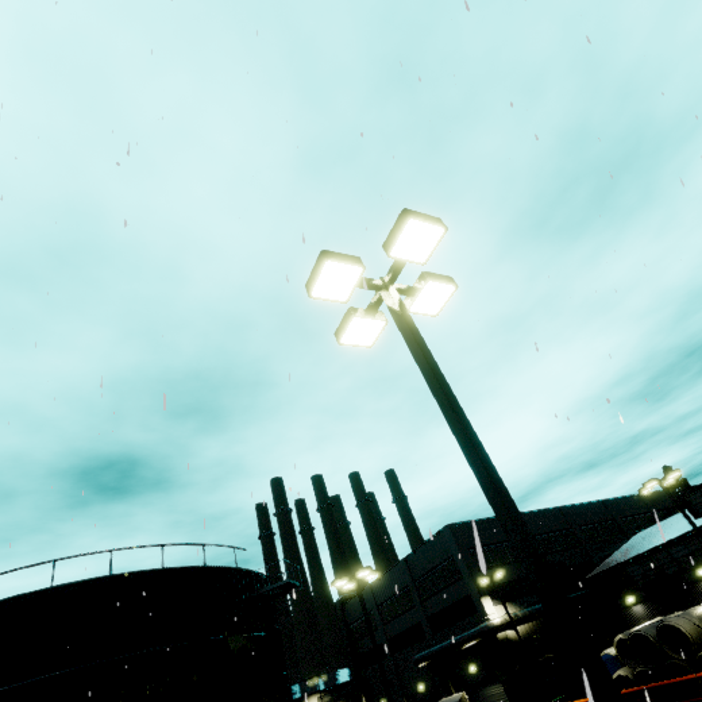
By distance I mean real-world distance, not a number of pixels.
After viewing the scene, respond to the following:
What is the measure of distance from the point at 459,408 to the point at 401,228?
2.52 metres

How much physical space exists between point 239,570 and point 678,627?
25639 mm

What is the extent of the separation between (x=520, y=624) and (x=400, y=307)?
3689 centimetres

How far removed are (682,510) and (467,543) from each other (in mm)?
18346

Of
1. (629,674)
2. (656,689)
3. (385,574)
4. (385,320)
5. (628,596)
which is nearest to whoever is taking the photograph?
(385,320)

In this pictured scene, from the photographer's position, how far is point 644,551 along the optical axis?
110ft

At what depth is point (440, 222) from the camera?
613 cm

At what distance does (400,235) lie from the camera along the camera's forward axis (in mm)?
5979

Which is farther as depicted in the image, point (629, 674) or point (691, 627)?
point (629, 674)

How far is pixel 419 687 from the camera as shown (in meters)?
40.1

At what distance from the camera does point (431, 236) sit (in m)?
6.16

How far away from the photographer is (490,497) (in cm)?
457

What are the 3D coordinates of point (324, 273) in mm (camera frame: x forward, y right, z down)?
(6063, -368, -1100)

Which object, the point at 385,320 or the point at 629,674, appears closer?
the point at 385,320

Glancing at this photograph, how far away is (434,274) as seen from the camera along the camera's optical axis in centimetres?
697

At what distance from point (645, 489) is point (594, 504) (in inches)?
1119

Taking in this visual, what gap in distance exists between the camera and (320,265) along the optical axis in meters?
5.98

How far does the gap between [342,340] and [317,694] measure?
78.6m

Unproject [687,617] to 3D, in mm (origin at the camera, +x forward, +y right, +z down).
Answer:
(26097, 20468, 16121)

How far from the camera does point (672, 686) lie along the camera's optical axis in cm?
2371

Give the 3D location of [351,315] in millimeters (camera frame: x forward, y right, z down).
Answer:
(6905, 11, -590)

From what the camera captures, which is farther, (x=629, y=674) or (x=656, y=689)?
(x=629, y=674)

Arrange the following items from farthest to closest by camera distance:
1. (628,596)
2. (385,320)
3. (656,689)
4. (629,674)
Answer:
(628,596) > (629,674) > (656,689) > (385,320)
